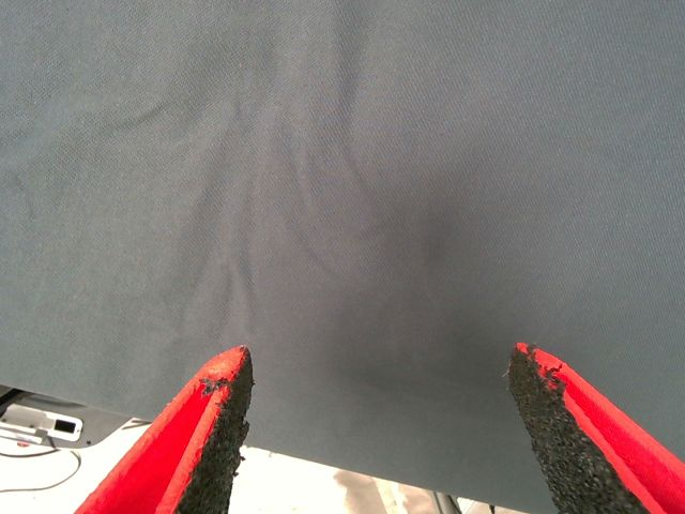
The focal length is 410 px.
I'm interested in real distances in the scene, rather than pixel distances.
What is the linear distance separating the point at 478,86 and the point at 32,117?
0.17 meters

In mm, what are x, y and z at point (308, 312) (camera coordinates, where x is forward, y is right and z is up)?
(183, -16, -21)

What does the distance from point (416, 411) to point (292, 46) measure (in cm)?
17.2

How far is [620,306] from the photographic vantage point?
19.5 cm

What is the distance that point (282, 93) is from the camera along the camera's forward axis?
0.15 m

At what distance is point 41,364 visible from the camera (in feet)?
0.59

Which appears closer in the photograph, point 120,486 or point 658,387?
point 120,486

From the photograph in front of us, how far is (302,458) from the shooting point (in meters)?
0.21

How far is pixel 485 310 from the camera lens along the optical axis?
190 mm

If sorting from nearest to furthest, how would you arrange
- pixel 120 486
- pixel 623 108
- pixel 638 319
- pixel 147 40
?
pixel 120 486
pixel 147 40
pixel 623 108
pixel 638 319

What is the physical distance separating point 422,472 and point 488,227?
0.442 feet

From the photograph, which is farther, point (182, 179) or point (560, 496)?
point (182, 179)

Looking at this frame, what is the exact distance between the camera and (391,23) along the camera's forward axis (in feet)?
0.49

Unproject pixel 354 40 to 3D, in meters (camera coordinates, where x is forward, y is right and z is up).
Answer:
(0.149, 0.004, 0.082)

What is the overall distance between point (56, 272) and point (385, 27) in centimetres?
16.2

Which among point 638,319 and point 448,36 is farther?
point 638,319

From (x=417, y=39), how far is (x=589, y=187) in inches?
3.76

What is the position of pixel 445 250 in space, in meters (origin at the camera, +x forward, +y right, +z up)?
(0.179, 0.044, 0.006)

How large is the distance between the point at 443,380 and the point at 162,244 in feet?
0.47

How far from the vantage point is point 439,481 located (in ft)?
0.72

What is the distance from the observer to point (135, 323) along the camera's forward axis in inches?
6.99

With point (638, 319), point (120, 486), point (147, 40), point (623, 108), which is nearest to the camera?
point (120, 486)

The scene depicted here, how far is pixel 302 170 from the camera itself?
0.534 feet
